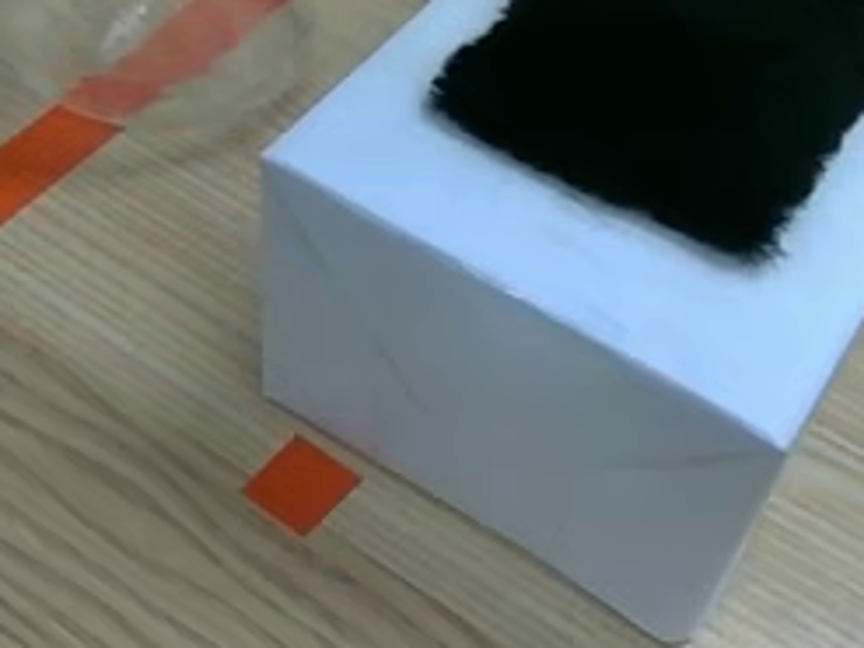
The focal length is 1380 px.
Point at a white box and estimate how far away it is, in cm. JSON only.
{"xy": [596, 387], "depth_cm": 24.7}
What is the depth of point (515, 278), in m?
0.247
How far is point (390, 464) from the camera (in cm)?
30.6
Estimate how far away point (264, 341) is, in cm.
30.3
